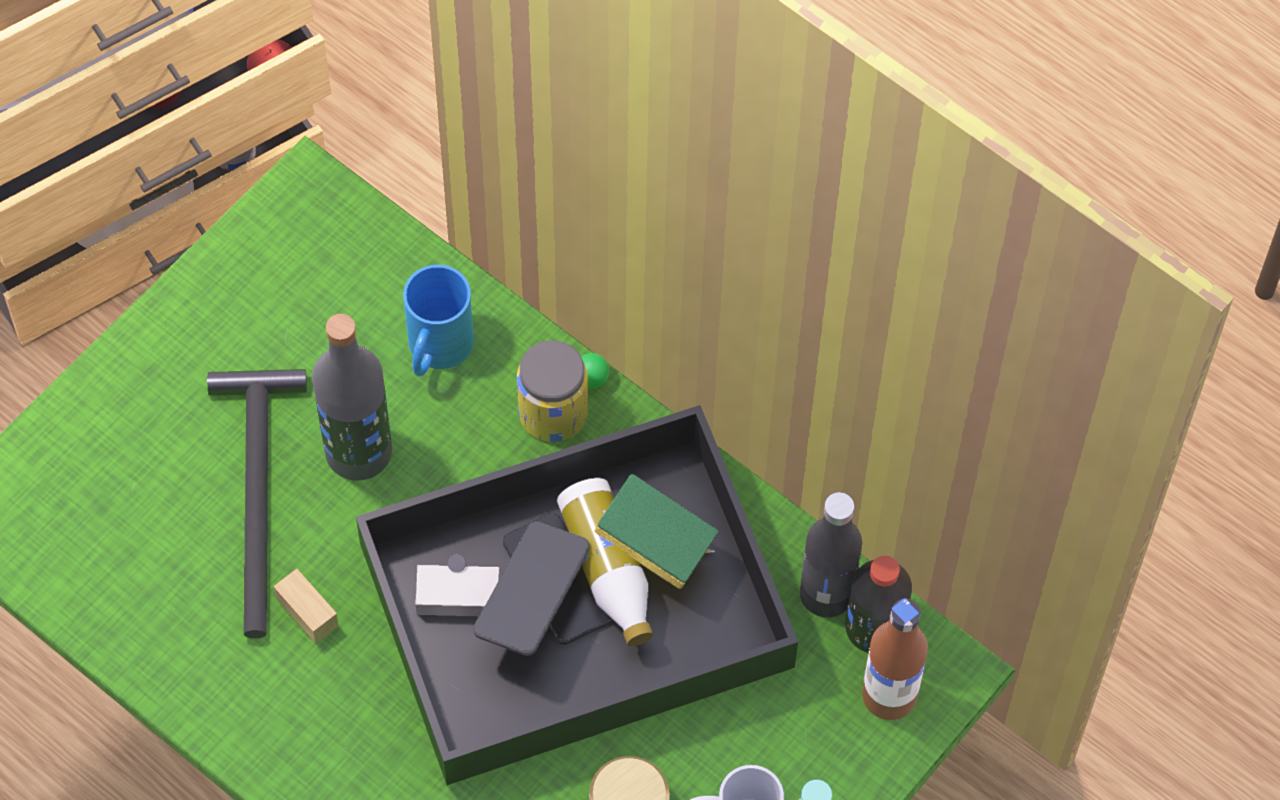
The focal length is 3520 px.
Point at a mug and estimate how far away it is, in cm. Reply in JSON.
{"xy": [438, 318], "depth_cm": 401.1}
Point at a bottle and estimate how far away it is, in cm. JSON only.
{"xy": [874, 598], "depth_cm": 372.9}
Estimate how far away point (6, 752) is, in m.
4.61
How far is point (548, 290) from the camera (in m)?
4.62
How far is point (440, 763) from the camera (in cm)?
375.4
